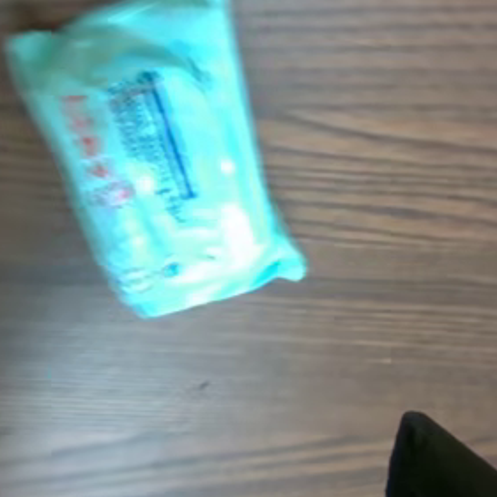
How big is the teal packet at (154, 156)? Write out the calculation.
Real size ≈ 11.9 cm
Edges: (111, 6), (197, 303)
Size in pixels = √((197 - 111)² + (303 - 6)²) = 309 px
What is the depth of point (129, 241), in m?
0.219
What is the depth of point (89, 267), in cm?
25.0
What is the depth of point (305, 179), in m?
0.239
